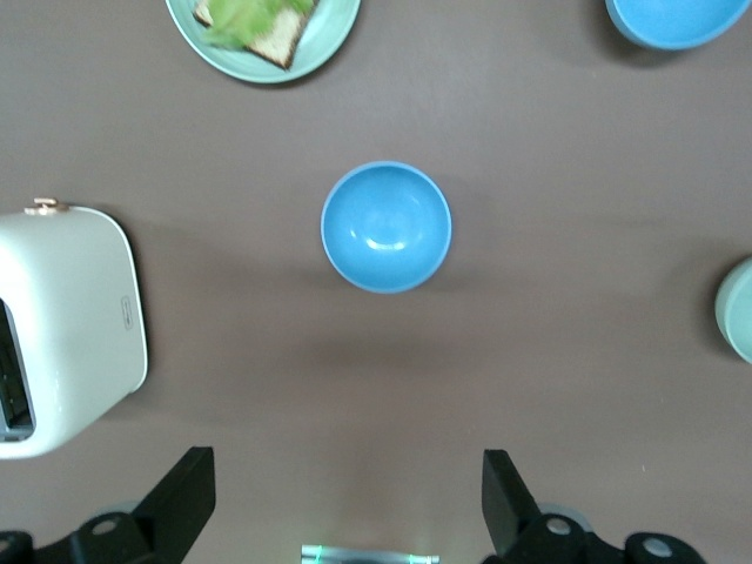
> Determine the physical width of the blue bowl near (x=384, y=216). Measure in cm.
approximately 13.4 cm
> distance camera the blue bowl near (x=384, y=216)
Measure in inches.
approximately 19.9 in
